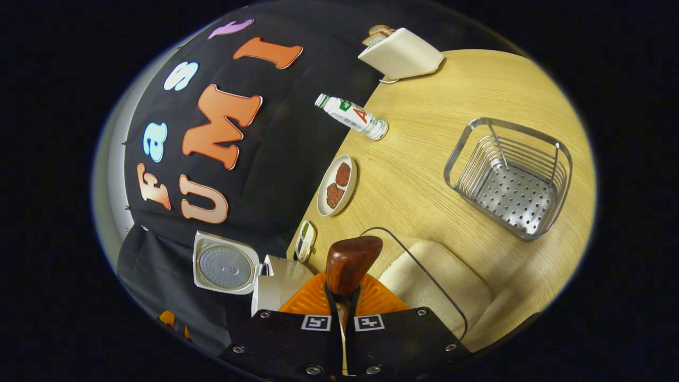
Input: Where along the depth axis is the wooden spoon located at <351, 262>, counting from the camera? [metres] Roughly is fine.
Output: 0.08 metres
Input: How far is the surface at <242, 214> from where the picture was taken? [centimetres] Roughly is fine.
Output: 79 centimetres
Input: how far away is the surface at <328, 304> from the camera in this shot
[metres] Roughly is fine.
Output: 0.08 metres
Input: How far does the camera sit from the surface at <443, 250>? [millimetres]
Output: 166 millimetres
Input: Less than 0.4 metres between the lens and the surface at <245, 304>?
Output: No
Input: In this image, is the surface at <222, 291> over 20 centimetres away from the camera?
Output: Yes
